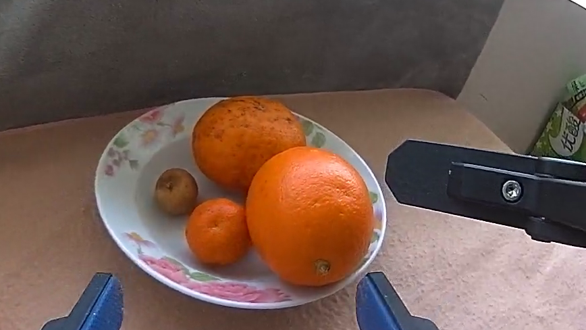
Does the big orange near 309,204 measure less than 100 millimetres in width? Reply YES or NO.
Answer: YES
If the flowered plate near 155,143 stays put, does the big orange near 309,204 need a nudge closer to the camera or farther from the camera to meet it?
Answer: farther
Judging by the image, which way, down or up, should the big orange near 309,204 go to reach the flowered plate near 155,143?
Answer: up
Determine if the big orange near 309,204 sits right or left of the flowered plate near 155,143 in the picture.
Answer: right
